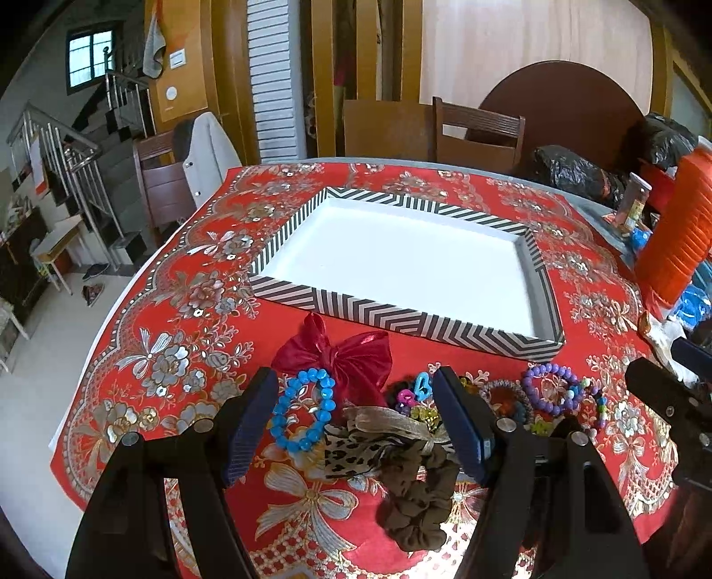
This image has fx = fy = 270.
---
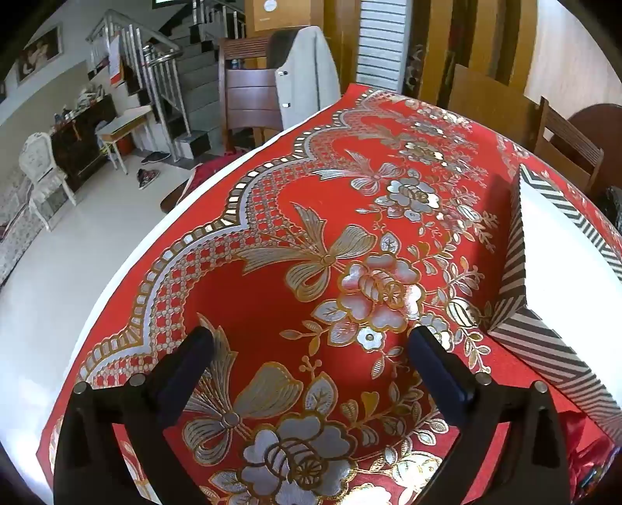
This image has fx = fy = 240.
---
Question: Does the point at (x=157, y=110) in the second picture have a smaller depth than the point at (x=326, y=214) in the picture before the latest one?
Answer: no

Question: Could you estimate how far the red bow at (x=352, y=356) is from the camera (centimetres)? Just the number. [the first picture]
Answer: 21.6

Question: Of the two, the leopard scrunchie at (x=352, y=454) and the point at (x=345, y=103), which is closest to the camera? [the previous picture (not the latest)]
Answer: leopard scrunchie at (x=352, y=454)

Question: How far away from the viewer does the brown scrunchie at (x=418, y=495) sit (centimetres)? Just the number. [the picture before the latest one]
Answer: 14.3

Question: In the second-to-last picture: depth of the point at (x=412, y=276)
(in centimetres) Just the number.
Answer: 31.6

